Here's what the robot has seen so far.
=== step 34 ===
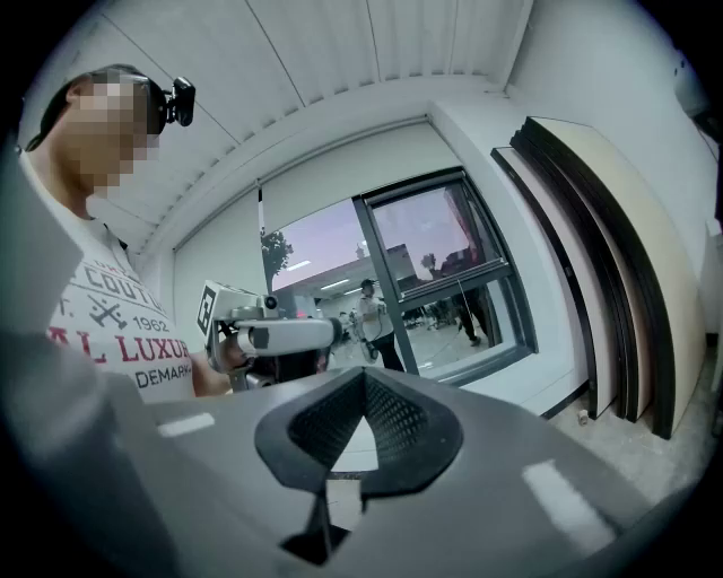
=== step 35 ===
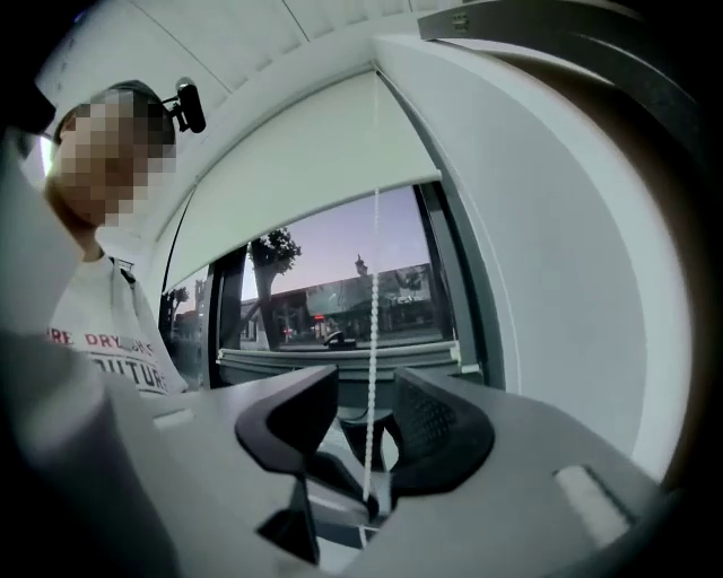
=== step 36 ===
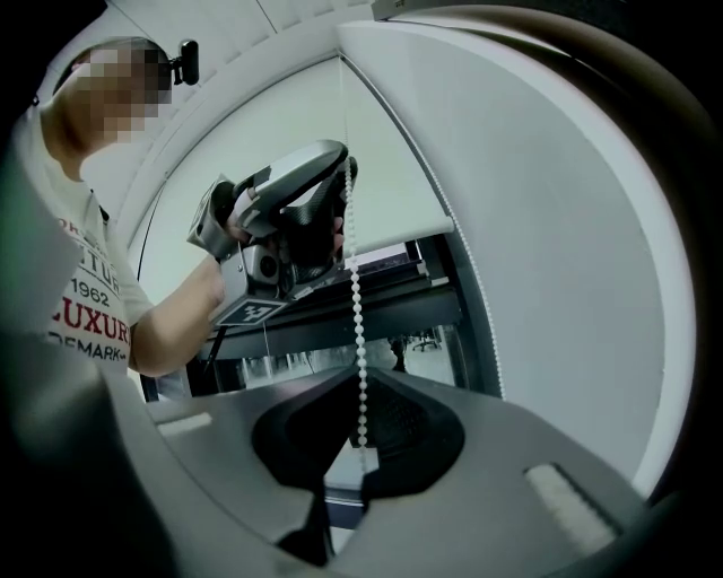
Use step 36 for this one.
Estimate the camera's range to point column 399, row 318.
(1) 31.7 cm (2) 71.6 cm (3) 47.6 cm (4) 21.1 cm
(1) 31.7 cm
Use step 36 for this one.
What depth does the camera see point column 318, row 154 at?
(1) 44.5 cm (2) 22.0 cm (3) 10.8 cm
(3) 10.8 cm
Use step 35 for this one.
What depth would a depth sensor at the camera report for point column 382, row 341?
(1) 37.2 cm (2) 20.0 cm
(1) 37.2 cm
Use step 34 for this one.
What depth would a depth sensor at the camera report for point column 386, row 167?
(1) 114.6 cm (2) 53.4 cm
(1) 114.6 cm
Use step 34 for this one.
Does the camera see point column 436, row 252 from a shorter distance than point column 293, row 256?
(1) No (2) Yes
(2) Yes
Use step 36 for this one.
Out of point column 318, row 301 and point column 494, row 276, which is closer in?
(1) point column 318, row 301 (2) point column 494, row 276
(2) point column 494, row 276
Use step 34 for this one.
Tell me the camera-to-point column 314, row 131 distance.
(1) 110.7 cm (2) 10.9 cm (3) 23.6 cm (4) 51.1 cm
(1) 110.7 cm
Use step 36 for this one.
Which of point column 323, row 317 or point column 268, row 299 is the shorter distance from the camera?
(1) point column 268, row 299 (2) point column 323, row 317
(1) point column 268, row 299
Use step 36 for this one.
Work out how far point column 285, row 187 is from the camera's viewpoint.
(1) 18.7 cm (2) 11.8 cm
(2) 11.8 cm
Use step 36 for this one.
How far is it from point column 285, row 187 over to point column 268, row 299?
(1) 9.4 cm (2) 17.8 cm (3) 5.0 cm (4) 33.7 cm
(1) 9.4 cm
